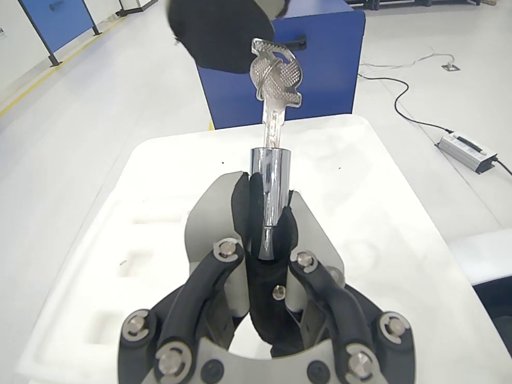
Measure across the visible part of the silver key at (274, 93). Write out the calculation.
True size ≈ 2.1 cm
Edges: (257, 93), (299, 93)
Apparent size = 299 - 257 = 42 px
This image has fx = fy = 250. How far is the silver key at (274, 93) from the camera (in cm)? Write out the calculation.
Depth = focal length · true size / apparent size = 250 · 2.1 / 42 = 12.5 cm
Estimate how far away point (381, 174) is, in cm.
48.4
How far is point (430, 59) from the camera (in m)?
2.217
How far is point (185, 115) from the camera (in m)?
1.945
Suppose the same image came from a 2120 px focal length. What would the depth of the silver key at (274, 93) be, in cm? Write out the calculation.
Depth = focal length · true size / apparent size = 2120 · 2.1 / 42 = 106.0 cm
